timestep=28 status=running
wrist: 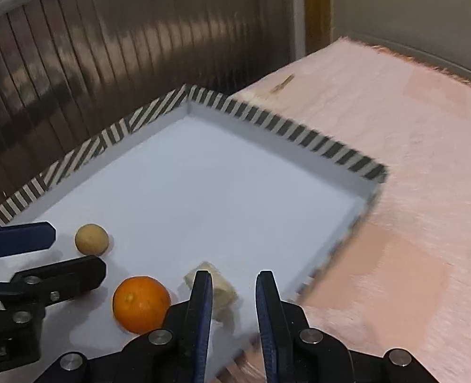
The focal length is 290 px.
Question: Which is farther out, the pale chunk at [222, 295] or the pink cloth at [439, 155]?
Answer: The pink cloth

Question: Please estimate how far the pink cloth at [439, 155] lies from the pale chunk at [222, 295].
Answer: Approx. 260 millimeters

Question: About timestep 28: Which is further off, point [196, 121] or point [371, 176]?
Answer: Point [196, 121]

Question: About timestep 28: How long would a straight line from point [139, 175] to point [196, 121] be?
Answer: Approx. 92 millimeters

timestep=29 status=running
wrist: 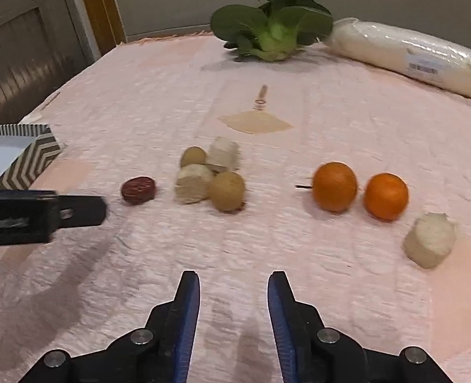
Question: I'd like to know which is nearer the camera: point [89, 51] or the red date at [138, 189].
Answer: The red date at [138, 189]

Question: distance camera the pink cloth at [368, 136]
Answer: Approx. 255 millimeters

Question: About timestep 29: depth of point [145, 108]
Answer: Approx. 341 millimeters

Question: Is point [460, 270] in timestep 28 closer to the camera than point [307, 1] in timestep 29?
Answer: Yes

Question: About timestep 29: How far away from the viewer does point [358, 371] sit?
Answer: Approx. 59 millimeters

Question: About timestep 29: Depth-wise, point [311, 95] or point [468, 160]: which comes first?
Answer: Point [468, 160]

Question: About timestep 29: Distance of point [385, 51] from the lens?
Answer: Approx. 327 millimeters

